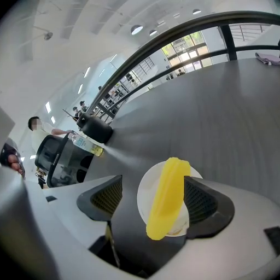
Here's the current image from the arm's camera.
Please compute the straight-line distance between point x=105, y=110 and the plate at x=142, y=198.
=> I'd say 112.9 centimetres.
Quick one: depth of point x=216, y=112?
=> Close to 16.8 centimetres.
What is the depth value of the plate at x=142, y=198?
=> I'd say 19.6 centimetres.
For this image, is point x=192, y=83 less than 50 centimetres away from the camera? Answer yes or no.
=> yes
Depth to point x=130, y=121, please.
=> It's 49.1 centimetres away.
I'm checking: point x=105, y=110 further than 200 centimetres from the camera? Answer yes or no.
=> no
